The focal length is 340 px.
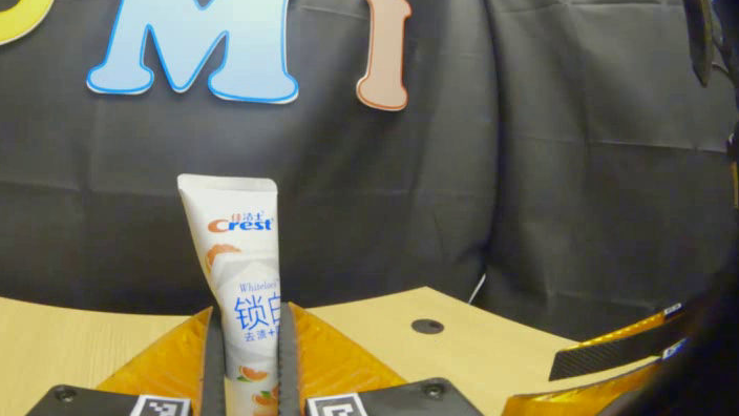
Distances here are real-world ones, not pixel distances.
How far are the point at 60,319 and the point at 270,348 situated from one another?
0.47 metres

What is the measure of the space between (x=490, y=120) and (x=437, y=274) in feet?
1.73

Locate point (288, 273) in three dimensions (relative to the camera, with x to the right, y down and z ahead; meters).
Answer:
(-0.162, 0.158, 0.680)

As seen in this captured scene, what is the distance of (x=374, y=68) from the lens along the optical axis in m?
0.71

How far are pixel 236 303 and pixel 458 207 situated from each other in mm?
881

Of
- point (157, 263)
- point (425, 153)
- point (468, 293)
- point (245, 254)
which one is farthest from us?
point (468, 293)

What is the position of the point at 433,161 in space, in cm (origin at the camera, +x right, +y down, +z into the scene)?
(16.7, -12.8, 85.3)

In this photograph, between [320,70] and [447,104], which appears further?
[447,104]

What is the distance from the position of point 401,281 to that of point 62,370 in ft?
2.51

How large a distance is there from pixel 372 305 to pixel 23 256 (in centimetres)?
68.1

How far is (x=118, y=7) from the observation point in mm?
392

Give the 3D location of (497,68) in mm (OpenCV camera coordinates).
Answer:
(444, -457, 941)

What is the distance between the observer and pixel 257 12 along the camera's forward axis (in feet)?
1.82

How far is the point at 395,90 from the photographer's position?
754mm

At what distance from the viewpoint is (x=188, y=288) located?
57.6cm

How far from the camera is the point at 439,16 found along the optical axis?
0.84m

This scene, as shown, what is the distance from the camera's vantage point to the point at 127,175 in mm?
476

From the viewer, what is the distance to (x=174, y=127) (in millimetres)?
511

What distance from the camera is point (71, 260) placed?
43.2 cm

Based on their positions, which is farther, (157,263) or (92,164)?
(157,263)

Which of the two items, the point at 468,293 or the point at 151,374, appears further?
the point at 468,293

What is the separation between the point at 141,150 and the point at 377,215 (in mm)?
527

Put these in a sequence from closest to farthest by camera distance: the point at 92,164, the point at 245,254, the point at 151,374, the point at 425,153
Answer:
the point at 151,374 → the point at 245,254 → the point at 92,164 → the point at 425,153
